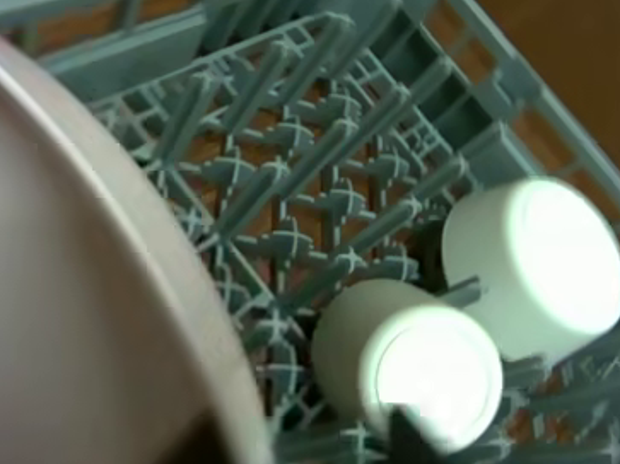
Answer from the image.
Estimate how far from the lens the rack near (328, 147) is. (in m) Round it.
It's about 0.29 metres away.
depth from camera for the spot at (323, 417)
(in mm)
It's roughly 281 millimetres from the lens.
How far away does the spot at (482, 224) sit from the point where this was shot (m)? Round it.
0.32 metres.
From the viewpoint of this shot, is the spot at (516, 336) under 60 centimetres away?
yes
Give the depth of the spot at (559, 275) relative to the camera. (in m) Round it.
0.30 metres from the camera.
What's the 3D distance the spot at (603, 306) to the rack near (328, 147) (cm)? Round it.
I get 18 centimetres.
